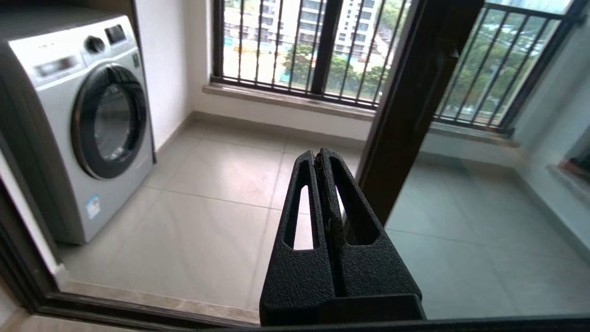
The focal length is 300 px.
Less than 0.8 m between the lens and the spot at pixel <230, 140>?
no
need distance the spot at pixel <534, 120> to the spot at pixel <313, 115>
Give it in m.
about 1.47 m
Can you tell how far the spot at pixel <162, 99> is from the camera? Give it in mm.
about 1751 mm
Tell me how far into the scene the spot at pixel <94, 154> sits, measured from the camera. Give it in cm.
about 116 cm
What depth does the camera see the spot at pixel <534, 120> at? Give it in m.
about 1.94 m
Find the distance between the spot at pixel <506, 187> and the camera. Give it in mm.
about 2002 mm
